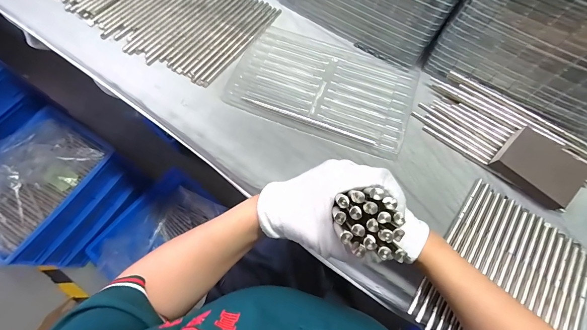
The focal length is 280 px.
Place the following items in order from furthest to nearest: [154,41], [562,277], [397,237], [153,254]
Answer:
[154,41] > [562,277] > [153,254] > [397,237]

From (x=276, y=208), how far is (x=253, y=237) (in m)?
0.043

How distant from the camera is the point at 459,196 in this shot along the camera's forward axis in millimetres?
397

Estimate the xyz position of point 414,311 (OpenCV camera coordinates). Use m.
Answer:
(0.142, 0.172, 0.333)

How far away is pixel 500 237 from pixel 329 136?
0.865ft

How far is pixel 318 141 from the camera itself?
0.424 m

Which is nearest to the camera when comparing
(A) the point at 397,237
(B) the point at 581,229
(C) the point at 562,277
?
(A) the point at 397,237

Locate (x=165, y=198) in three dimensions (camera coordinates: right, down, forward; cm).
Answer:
(-46.7, 12.4, 103.3)

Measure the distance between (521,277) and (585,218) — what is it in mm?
147

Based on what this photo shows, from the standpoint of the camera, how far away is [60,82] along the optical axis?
1301 millimetres

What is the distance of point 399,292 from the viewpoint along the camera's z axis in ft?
1.145

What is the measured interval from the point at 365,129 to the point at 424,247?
0.197 meters

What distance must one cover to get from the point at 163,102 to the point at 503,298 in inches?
19.28

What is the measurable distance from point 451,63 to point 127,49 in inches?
20.90

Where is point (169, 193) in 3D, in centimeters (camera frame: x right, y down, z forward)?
(-45.3, 10.6, 103.4)

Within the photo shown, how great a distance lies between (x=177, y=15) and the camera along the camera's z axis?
0.498m

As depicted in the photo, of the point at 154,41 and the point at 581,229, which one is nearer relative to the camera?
the point at 581,229

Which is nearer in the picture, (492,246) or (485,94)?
(492,246)

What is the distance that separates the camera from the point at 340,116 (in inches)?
17.38

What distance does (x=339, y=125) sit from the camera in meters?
0.431

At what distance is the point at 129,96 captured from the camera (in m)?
0.440

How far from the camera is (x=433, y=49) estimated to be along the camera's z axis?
0.453m

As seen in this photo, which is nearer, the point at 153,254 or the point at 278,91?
the point at 153,254
